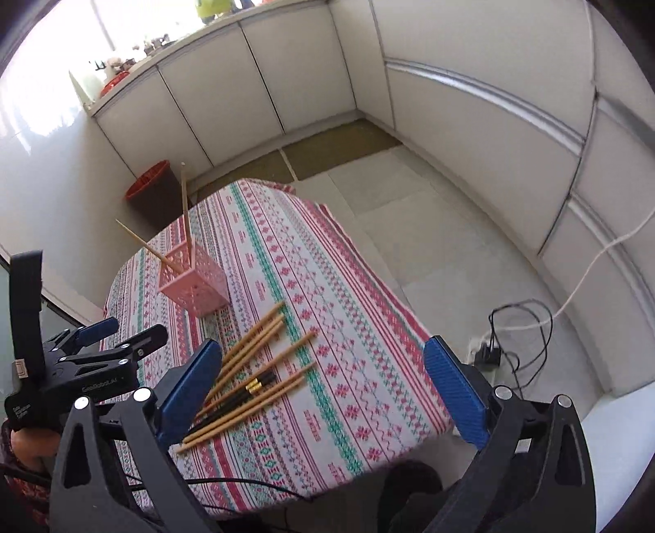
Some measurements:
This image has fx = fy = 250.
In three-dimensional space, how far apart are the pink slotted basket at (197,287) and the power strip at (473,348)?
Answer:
53.1 cm
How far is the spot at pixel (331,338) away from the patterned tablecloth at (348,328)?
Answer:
2.4 cm
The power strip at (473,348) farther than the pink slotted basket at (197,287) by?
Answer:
12.2 cm
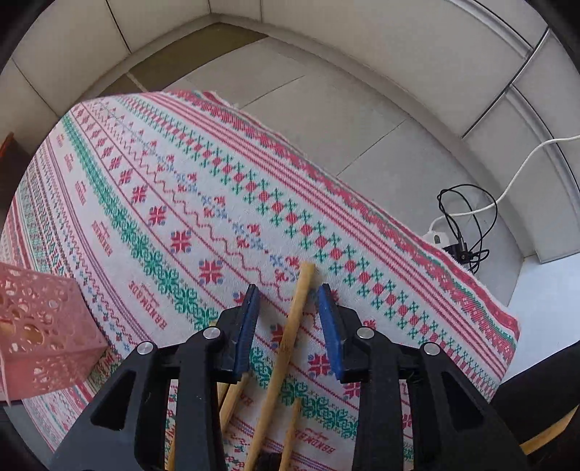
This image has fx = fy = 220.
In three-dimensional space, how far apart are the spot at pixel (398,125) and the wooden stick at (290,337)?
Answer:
57.3 cm
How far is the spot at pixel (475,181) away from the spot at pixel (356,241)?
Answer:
58.5 cm
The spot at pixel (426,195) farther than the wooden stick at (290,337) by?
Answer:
31.2 cm
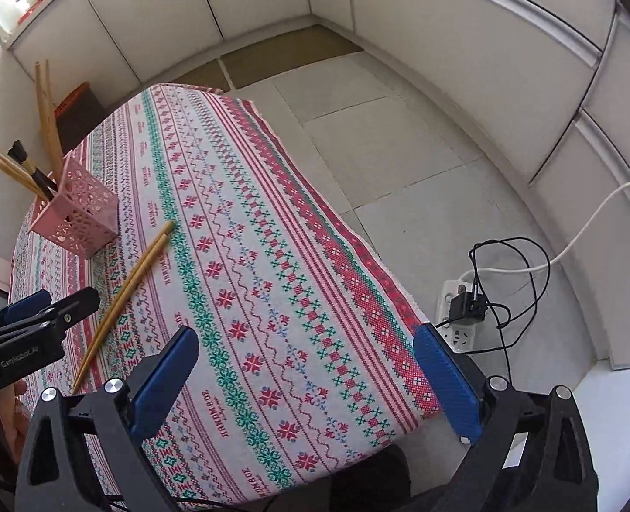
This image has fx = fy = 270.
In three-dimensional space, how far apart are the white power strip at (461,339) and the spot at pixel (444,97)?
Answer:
56.2 cm
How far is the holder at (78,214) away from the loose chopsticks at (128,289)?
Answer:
10.0 cm
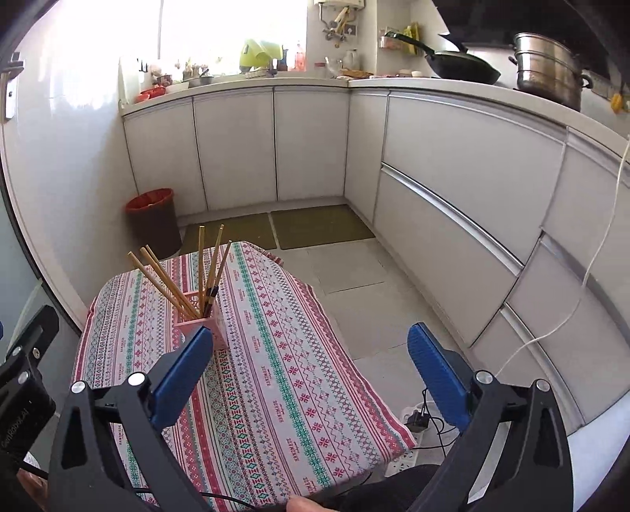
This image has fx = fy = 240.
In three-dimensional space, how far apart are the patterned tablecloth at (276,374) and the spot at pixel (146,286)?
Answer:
43.1 cm
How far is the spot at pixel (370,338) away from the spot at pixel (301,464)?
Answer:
53.0 cm
